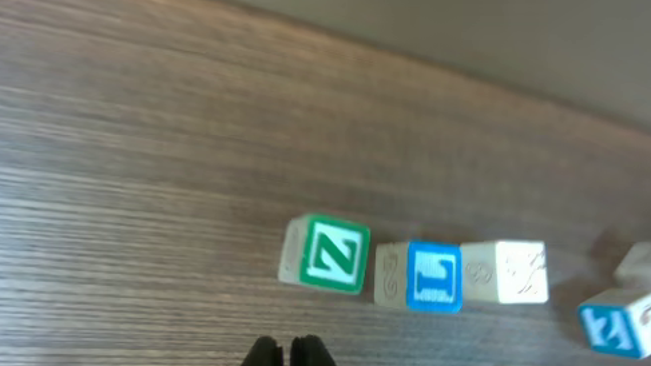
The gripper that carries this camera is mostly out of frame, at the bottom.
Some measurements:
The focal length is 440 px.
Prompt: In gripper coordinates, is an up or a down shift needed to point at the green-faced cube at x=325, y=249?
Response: down

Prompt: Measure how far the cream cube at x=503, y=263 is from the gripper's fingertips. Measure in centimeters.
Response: about 15.8 cm

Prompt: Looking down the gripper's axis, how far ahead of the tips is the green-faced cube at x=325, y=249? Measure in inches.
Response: about 3.5 in

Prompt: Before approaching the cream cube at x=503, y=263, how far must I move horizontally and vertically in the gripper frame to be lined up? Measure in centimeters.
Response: right 10.4 cm; down 4.8 cm

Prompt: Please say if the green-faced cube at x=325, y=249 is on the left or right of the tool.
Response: right

